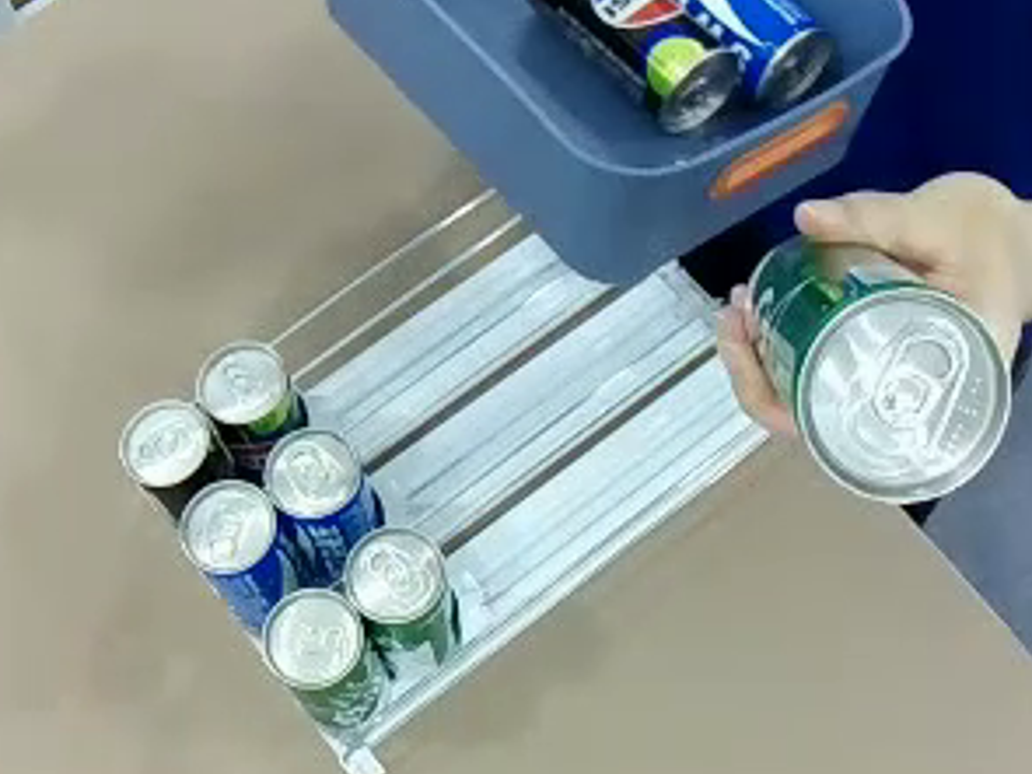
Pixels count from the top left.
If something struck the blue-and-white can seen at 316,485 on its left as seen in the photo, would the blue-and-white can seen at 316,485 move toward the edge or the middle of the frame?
The middle.
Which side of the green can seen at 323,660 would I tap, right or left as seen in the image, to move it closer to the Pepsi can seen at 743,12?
Left.
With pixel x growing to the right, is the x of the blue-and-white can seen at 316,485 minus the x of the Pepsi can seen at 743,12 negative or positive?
Negative.
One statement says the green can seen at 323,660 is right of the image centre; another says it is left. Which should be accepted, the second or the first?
The second.
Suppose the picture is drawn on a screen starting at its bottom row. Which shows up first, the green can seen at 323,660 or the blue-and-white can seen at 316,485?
The green can.
